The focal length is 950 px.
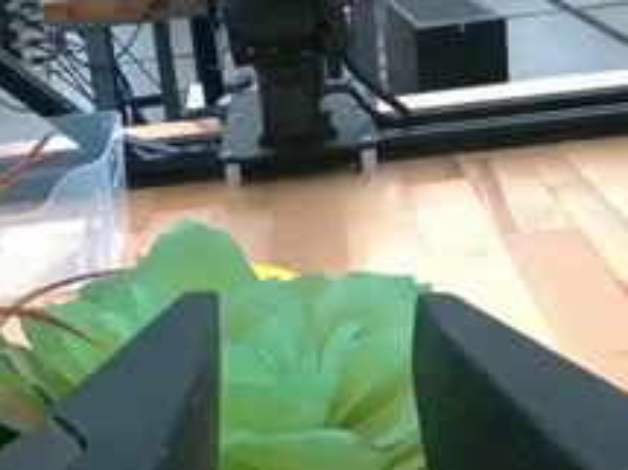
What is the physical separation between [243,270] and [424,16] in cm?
258.4

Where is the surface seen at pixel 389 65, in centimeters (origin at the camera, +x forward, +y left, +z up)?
(279.1, -21.3, 49.7)

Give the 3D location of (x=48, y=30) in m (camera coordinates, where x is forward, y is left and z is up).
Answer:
(2.103, 0.609, 0.466)

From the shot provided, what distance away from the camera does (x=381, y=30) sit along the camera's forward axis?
287.0 centimetres

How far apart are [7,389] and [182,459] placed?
9.7 centimetres

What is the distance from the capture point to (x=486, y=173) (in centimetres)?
72.3

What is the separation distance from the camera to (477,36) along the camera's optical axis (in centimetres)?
255.4

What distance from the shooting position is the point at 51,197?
73.6 cm

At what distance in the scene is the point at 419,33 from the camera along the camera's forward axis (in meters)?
2.52

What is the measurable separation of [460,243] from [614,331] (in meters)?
0.14

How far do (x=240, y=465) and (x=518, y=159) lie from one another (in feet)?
2.02

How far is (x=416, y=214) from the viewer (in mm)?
665

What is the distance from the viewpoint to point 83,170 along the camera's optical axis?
665 mm

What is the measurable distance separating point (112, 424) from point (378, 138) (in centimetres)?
70.0

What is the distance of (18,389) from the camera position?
16.7 cm

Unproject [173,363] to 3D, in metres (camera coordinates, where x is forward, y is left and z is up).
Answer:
(0.087, 0.013, -0.012)

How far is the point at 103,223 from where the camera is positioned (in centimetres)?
63.8

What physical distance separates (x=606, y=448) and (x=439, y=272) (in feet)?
1.67
